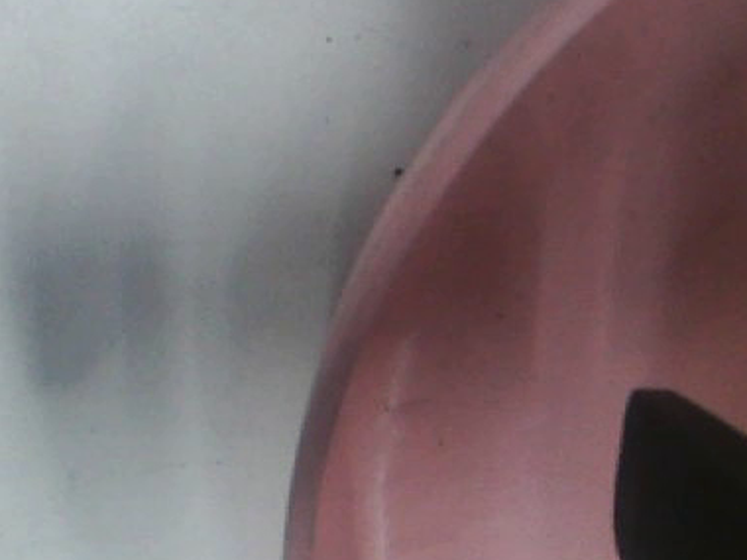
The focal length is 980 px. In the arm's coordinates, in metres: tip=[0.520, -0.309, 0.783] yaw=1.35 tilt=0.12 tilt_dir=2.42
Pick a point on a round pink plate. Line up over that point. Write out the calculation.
Round pink plate: pixel (343, 319)
Spot straight below the gripper: (272, 421)
Error right in the picture ≈ 0.009 m
Error up in the picture ≈ 0.014 m
Picture right, in the arm's axes = (cos(yaw), sin(yaw)) = (cos(1.35), sin(1.35)) = (0.219, 0.976)
Picture up, in the arm's axes = (-sin(yaw), cos(yaw)) = (-0.976, 0.219)
Move = error right * picture right + error up * picture up = 0.009 * (0.219, 0.976) + 0.014 * (-0.976, 0.219) = (-0.012, 0.012) m
New position = tip + move = (0.520, -0.309) + (-0.012, 0.012) = (0.508, -0.297) m
Distance to move = sqrt((-0.012)^2 + 0.012^2) = 0.017 m
Lined up before the move (within 0.02 m)? 0.017 < 0.02, so yes
